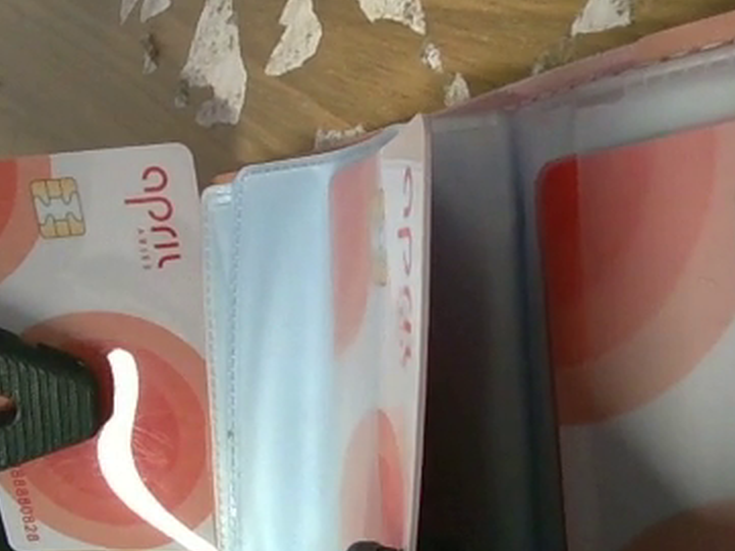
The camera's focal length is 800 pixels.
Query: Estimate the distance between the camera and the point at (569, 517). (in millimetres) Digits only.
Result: 88
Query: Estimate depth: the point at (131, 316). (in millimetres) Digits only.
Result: 156
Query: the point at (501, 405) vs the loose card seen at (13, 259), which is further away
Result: loose card seen at (13, 259)
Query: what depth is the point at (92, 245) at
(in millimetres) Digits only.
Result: 153
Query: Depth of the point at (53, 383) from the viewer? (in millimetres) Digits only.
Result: 156
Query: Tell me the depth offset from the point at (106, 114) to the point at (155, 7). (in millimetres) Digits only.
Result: -28
